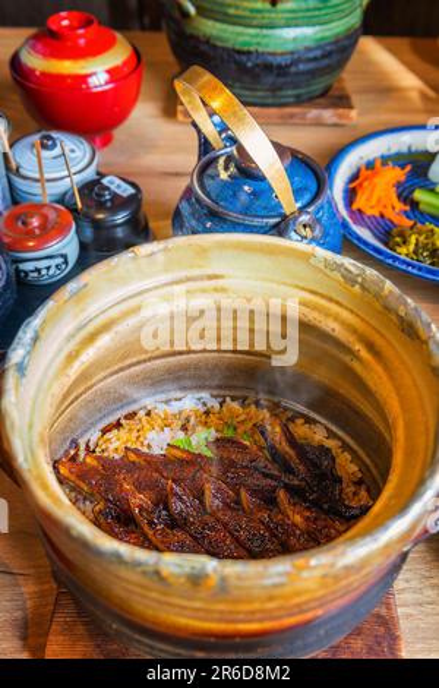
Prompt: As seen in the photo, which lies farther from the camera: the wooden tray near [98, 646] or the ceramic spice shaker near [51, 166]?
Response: It's the ceramic spice shaker.

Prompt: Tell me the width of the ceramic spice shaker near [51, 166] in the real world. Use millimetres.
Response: About 70 millimetres.

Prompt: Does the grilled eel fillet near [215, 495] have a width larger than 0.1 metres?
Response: no

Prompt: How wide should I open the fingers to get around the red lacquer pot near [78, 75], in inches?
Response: Something like 4.0 inches.

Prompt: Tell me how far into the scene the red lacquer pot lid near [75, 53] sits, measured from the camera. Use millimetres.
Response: The camera is 891 millimetres from the red lacquer pot lid near [75, 53].

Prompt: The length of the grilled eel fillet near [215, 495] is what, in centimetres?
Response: It measures roughly 18.4 centimetres.

